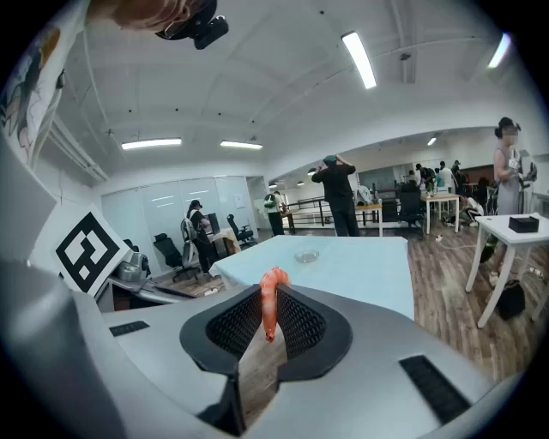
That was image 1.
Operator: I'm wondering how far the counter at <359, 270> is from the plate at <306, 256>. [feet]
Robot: 1.1 ft
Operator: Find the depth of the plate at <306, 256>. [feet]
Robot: 2.6 ft
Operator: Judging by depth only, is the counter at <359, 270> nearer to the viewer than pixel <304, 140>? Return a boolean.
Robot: true
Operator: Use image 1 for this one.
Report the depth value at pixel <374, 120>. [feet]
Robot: 6.7 ft
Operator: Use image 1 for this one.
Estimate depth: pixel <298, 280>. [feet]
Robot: 1.9 ft
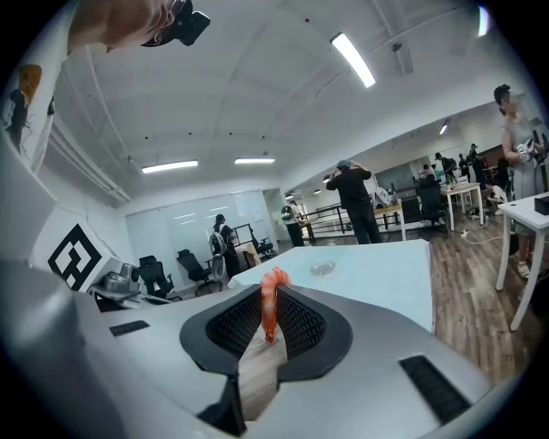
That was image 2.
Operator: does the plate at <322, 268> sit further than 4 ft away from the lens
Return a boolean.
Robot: false
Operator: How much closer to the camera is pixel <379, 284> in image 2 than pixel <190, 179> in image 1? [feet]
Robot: 8.8 ft
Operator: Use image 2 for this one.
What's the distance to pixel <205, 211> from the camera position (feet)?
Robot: 11.1 ft
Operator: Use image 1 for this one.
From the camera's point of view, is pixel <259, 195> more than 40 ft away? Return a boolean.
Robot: false
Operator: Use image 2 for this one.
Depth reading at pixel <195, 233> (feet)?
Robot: 10.4 ft
